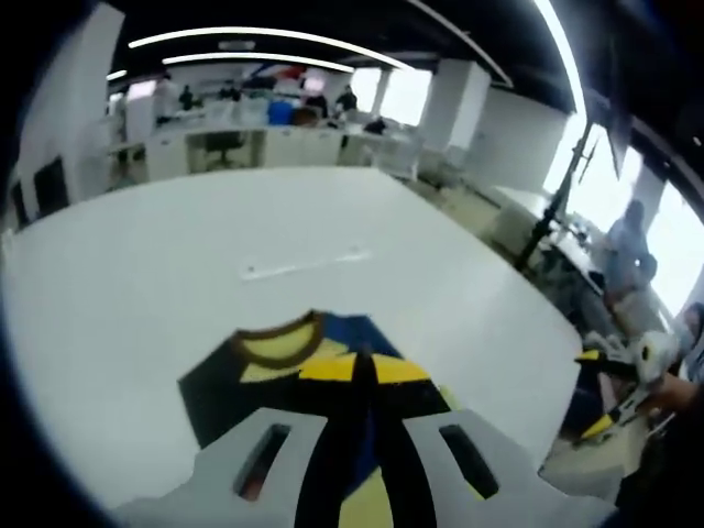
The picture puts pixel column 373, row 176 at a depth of 101.9 centimetres.
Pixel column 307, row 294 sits 39.6 centimetres from the camera.
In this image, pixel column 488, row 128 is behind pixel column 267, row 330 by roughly 354.0 centimetres.
